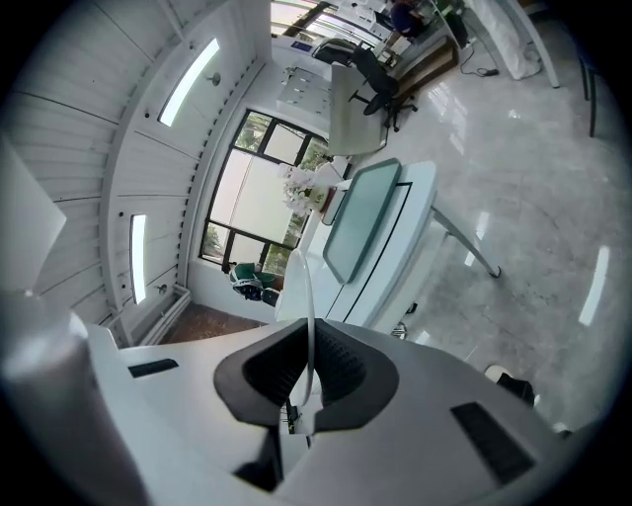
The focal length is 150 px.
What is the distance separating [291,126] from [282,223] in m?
2.20

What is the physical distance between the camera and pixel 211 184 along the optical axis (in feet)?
8.74

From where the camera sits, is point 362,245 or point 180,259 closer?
point 362,245

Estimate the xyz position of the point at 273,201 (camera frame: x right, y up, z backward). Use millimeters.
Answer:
(-923, 1071, -3197)

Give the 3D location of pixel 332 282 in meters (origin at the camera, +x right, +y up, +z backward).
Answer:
(0.057, -0.104, -0.456)

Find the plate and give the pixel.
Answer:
(307,288)

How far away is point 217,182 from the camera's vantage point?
282.2 centimetres

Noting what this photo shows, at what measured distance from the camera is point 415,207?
0.774 feet

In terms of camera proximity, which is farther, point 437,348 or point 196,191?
point 196,191

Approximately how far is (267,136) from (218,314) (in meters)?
4.37

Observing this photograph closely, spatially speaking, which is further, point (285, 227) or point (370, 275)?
point (285, 227)

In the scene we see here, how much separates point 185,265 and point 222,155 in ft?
8.46

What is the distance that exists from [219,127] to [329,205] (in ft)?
10.78

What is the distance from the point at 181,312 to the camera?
2633 millimetres

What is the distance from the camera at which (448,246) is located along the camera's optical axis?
76.8 cm

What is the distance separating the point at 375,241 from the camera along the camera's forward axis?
32.0cm

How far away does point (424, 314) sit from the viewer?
0.80 m

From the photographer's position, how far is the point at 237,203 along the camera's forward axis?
3.05 meters
